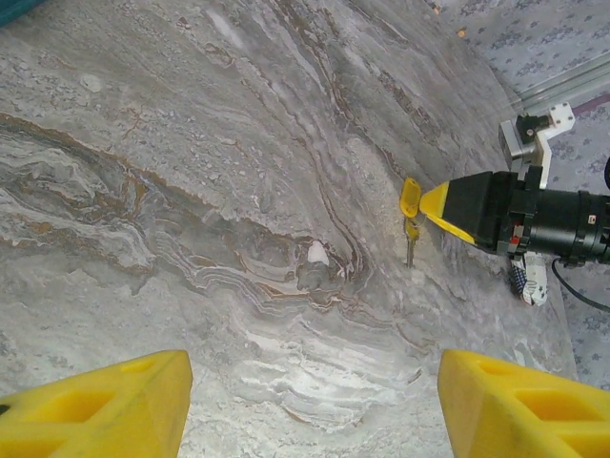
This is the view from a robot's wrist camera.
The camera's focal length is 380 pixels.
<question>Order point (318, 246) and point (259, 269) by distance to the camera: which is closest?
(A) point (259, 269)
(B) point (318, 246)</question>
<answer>A</answer>
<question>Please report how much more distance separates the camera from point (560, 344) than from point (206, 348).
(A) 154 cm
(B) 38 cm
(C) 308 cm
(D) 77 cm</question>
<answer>B</answer>
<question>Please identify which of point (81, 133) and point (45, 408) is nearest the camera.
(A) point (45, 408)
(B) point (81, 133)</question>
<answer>A</answer>
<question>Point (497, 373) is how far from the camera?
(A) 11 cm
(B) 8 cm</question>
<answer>B</answer>
